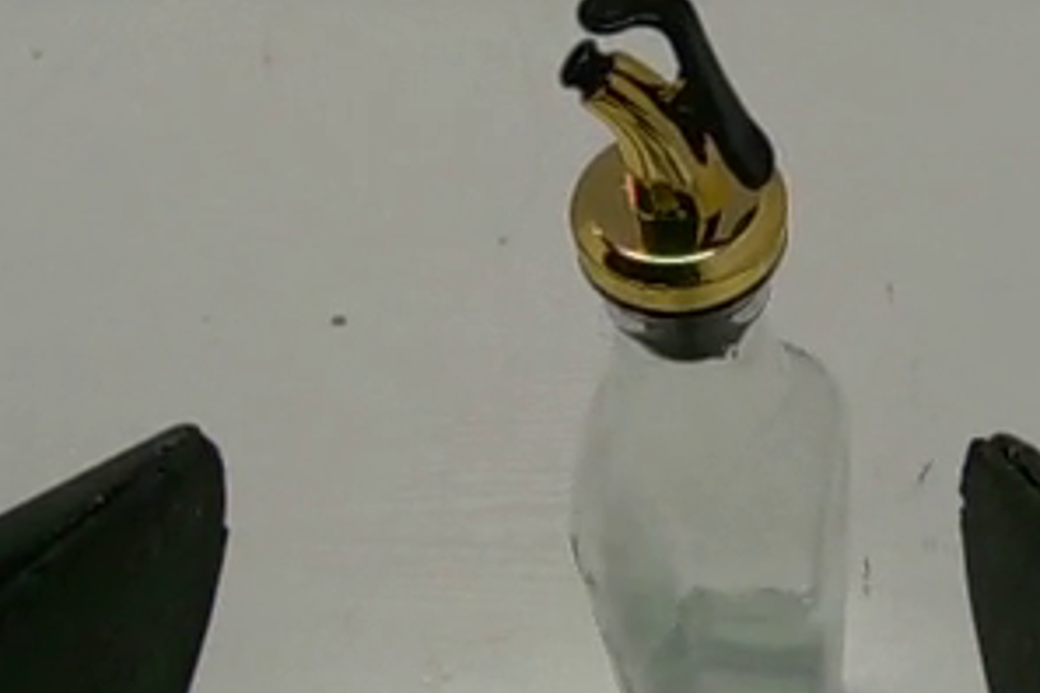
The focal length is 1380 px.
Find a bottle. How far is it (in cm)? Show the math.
Pixel: (712, 463)
Edges: (590, 415), (842, 409)
Size in pixels = √((842 − 590)² + (415 − 409)²) = 252 px
True size ≈ 5.1 cm
Depth = focal length × true size ÷ size in pixels = 1380 × 5.1 ÷ 252 = 27.9 cm
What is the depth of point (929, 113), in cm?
57.2
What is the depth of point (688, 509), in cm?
26.4
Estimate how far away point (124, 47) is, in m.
0.650
